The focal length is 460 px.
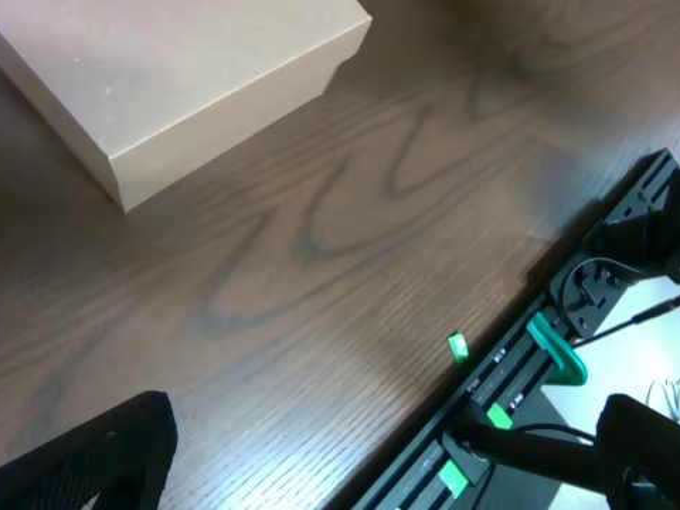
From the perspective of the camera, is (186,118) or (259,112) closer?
(186,118)

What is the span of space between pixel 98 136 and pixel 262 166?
149 mm

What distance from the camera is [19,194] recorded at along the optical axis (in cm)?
31.7

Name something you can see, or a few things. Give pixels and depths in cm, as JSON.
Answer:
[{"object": "rail", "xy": [503, 377], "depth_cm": 38.6}, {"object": "box", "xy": [167, 71], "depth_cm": 26.0}]

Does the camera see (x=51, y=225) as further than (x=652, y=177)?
No

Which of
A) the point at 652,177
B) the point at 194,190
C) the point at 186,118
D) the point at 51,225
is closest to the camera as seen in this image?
the point at 186,118

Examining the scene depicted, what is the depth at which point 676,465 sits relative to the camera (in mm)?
66

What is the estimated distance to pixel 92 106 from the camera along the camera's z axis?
0.800 feet

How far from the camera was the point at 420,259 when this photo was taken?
1.333 ft

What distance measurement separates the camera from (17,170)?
32.0 centimetres

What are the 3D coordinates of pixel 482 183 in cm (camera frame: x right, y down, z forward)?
(14.3, -7.2, 45.0)

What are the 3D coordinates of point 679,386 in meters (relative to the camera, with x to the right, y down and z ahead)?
(0.383, 0.148, 0.483)

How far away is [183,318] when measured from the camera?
0.332m

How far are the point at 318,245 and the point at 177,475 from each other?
0.188 meters

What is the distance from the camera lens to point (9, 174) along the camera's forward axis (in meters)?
0.318

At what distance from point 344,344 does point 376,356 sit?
28mm

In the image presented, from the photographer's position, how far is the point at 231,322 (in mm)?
343

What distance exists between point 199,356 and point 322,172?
17.5 centimetres
